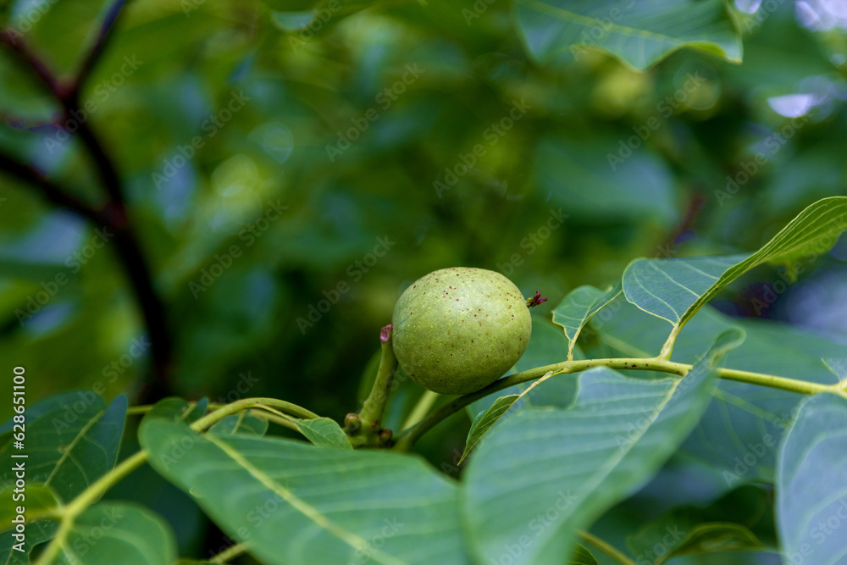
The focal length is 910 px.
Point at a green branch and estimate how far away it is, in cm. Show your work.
Location: (611, 364)
Endpoints: (398, 439), (835, 384)
Size in the image = sqrt((835 - 398)^2 + (439 - 384)^2) = 440 px
Real size ≈ 13.9 cm
Distance = focal length * real size / size in the image = 910 * 13.9 / 440 = 28.7 cm
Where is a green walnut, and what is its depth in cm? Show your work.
Location: (459, 329)
Endpoints: (395, 351), (527, 306)
Size in the image = sqrt((527 - 395)^2 + (351 - 306)^2) = 139 px
Real size ≈ 4.5 cm
Distance = focal length * real size / size in the image = 910 * 4.5 / 139 = 29.5 cm
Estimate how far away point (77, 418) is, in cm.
31.5
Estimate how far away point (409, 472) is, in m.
0.237
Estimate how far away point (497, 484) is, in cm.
22.1
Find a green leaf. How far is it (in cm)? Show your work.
Location: (672, 283)
Endpoints: (625, 295), (748, 256)
Size in the image = sqrt((748 - 625)^2 + (295 - 256)^2) = 129 px
Real size ≈ 4.5 cm
Distance = focal length * real size / size in the image = 910 * 4.5 / 129 = 31.7 cm
